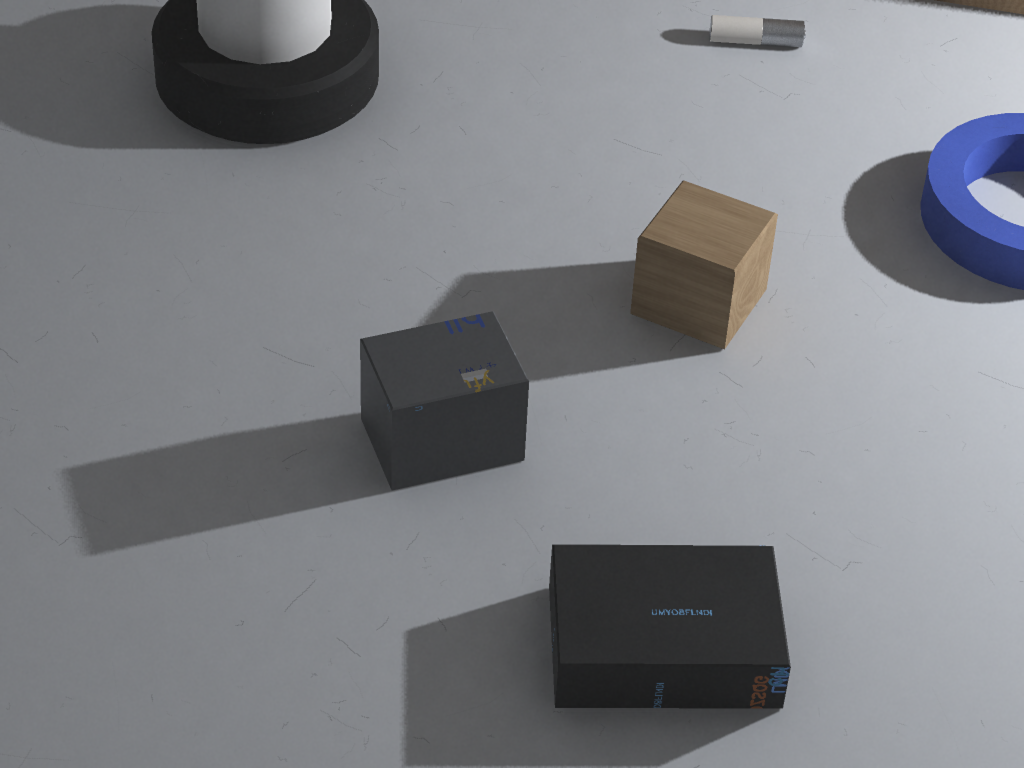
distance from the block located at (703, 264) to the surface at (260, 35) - 0.264 m
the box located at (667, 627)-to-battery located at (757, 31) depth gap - 0.324 m
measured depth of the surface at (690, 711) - 0.918 m
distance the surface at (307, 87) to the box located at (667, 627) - 0.377 m
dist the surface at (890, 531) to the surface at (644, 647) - 0.147 m
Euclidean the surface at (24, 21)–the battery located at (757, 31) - 0.393 m
